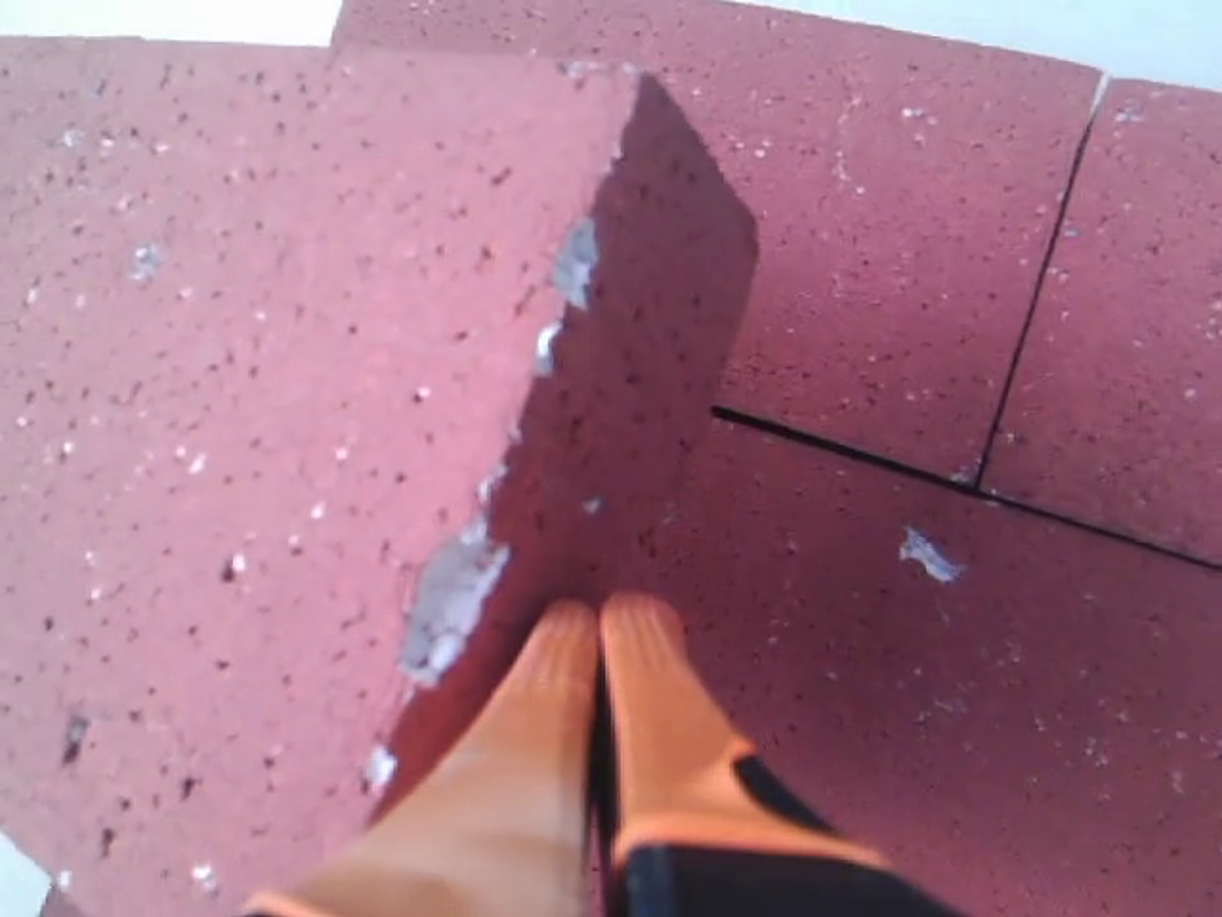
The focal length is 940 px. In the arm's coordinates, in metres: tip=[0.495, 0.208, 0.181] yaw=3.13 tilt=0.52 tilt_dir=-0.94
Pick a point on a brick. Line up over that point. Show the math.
Brick: at (1110, 440)
Spot straight below the gripper: (772, 560)
Error right in the picture: about 0.085 m
Error up in the picture: about 0.035 m
Picture right, in the arm's axes = (cos(yaw), sin(yaw)) = (cos(3.13), sin(3.13)) = (-1.000, 0.012)
Picture up, in the arm's axes = (-sin(yaw), cos(yaw)) = (-0.012, -1.000)
Move = error right * picture right + error up * picture up = 0.085 * (-1.000, 0.012) + 0.035 * (-0.012, -1.000) = (-0.085, -0.034) m
Target = tip + move = (0.495, 0.208) + (-0.085, -0.034) = (0.410, 0.174) m
Length of the move = sqrt((-0.085)^2 + (-0.034)^2) = 0.092 m
Lined up before moving (within 0.02 m)? 0.092 >= 0.02, so no
